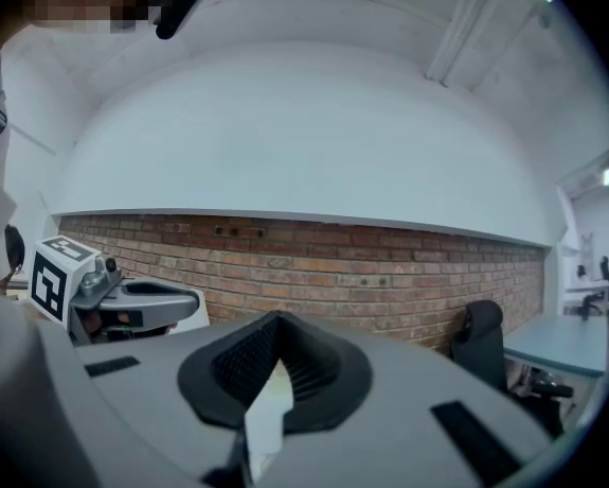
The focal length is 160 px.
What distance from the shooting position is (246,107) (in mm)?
578

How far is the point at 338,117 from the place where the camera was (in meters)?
0.600

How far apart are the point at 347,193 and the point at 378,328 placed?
1.798 feet

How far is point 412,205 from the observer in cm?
54.9

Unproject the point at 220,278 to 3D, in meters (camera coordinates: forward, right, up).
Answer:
(0.608, -0.346, -0.148)

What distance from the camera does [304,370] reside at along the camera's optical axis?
0.275 ft

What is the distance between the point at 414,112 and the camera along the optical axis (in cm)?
65.2

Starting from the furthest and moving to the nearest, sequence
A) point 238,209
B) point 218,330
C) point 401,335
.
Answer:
point 401,335 → point 238,209 → point 218,330

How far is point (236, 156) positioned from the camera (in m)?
0.539

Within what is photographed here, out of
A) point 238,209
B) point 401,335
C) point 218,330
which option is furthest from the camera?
point 401,335

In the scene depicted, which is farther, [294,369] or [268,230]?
[268,230]

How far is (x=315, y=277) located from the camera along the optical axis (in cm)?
62.6

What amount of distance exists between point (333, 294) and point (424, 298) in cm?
42.9

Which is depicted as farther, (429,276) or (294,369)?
(429,276)

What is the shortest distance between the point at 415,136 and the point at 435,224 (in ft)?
1.475

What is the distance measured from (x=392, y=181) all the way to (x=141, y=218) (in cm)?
125.4

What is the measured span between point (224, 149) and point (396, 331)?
104.9 cm

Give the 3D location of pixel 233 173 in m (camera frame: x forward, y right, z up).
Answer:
(0.528, -0.262, 0.264)

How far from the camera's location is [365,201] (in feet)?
1.773

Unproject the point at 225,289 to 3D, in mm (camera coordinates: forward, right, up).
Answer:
(602, -324, -190)

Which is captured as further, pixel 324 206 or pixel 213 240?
pixel 213 240

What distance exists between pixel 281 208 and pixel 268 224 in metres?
0.154

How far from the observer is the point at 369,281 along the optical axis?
2.070ft
